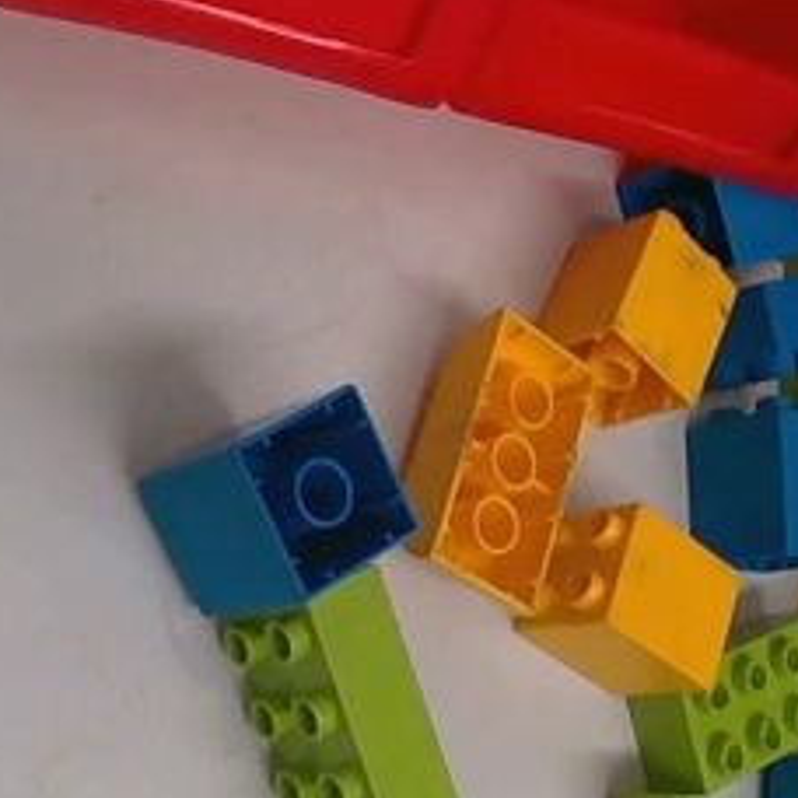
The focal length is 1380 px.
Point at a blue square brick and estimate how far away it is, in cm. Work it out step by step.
Location: (775, 470)
Endpoints: (768, 401), (779, 568)
Size in pixels = sqrt((779 - 768)^2 + (568 - 401)^2) = 167 px
Real size ≈ 4.3 cm
Distance from the camera = focal length * real size / size in pixels = 1380 * 4.3 / 167 = 35.5 cm
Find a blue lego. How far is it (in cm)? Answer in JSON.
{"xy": [267, 516], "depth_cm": 24.8}
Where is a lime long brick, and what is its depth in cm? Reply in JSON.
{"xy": [337, 708], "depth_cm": 26.6}
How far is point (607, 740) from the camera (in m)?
0.346
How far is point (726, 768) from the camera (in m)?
0.338
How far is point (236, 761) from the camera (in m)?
0.285
